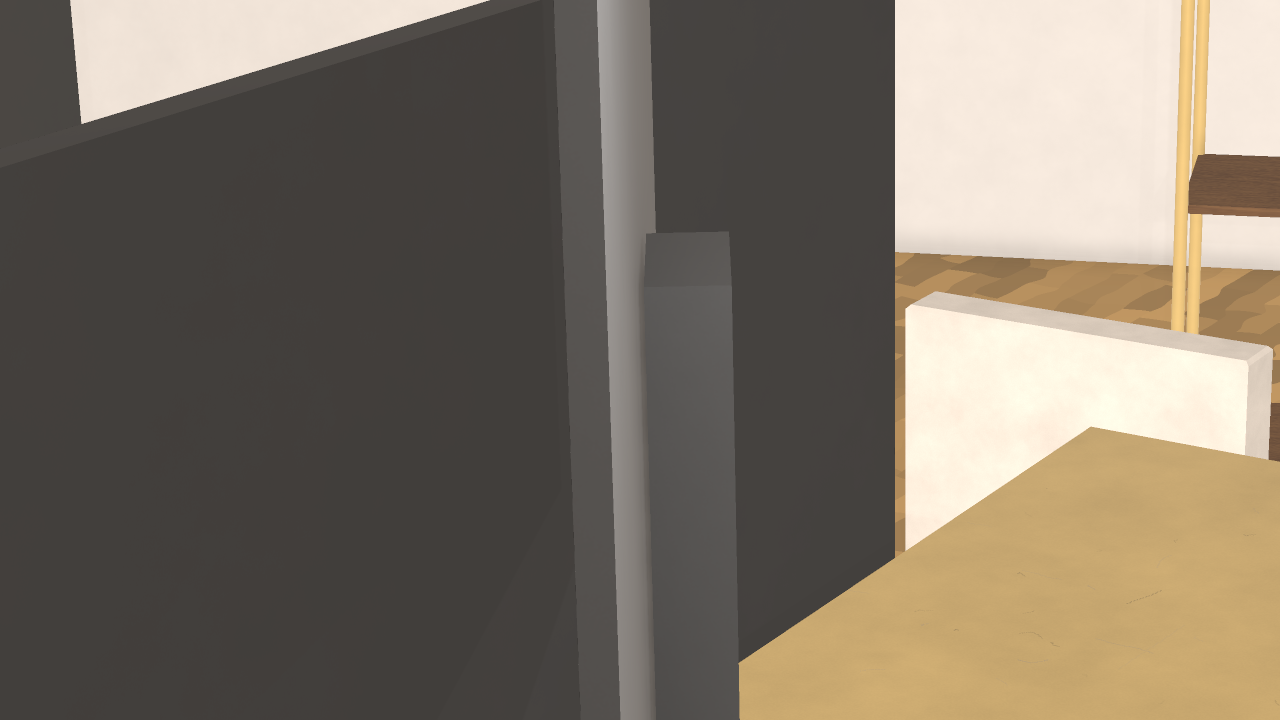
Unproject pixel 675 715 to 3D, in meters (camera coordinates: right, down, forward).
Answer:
(0.011, 0.106, 0.873)

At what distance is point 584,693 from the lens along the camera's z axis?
586mm

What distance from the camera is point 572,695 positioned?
138.0cm

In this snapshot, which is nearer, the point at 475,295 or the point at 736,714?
the point at 736,714

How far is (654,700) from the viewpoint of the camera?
0.929 m

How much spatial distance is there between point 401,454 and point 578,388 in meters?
0.680

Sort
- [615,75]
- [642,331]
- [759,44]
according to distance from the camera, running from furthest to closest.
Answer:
[759,44]
[642,331]
[615,75]

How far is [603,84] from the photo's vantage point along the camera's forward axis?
22.37 inches

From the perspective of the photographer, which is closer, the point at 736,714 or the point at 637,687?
the point at 637,687

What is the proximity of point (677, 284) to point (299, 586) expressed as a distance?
1.345 feet

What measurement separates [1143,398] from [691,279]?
79.07 inches

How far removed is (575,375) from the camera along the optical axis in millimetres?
565

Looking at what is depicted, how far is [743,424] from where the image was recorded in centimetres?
147.2

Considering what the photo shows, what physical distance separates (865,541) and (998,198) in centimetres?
248.8

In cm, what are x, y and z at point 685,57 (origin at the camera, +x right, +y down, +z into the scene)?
(2.1, -14.2, 137.4)

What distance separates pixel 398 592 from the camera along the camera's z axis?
1.253 m

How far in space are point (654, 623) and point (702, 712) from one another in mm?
32

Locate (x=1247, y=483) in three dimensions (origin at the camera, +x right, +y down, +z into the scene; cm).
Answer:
(30.0, 6.1, 144.0)

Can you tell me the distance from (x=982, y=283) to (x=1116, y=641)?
270.6 cm

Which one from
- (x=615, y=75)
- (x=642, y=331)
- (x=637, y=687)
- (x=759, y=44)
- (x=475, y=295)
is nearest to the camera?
(x=615, y=75)

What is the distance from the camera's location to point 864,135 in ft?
5.013

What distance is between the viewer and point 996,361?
2.870m
